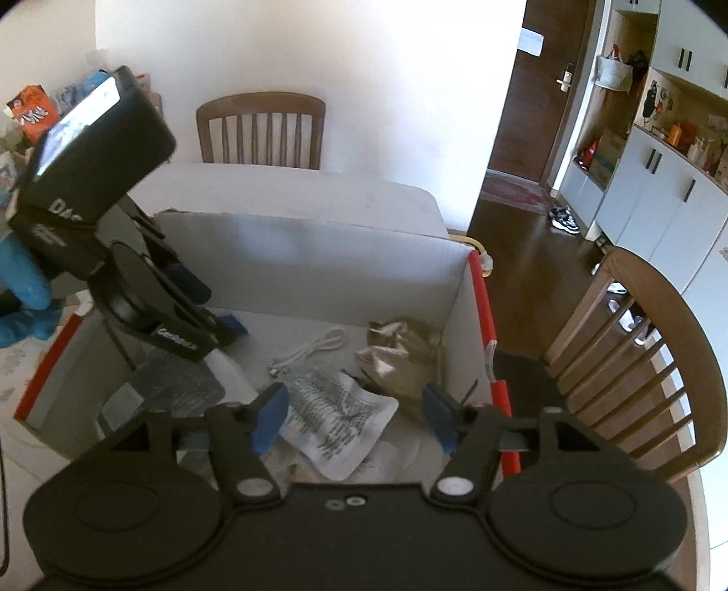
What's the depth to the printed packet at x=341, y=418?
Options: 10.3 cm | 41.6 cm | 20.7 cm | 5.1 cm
20.7 cm
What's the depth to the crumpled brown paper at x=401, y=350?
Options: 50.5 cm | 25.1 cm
25.1 cm
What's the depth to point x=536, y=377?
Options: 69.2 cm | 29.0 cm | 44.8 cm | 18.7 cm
69.2 cm
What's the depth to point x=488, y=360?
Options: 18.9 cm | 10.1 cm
18.9 cm
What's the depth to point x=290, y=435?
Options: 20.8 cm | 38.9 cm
20.8 cm
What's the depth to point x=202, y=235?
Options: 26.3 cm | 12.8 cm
26.3 cm
